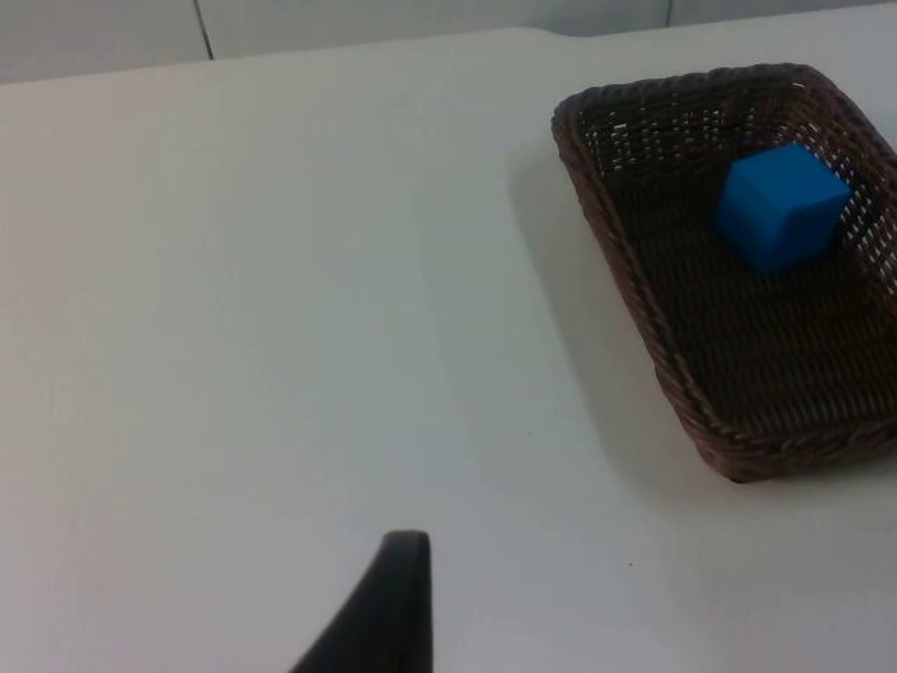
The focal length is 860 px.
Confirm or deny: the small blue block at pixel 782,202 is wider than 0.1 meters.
no
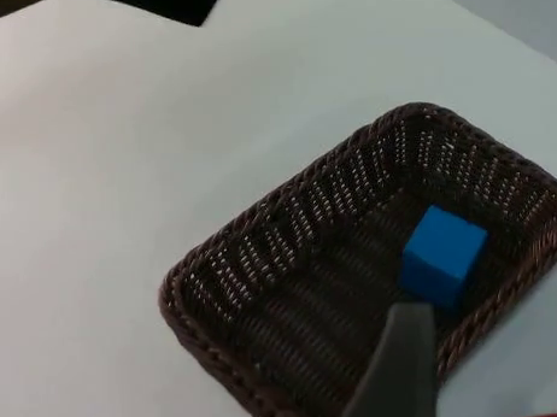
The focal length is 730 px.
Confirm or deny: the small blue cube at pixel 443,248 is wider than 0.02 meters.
yes
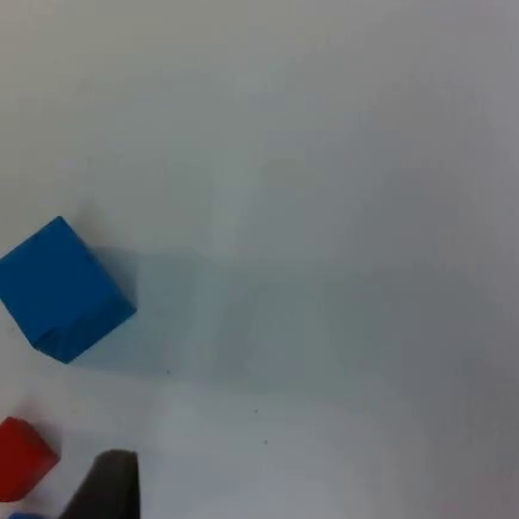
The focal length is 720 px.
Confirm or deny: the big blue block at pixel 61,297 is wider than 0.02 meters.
yes
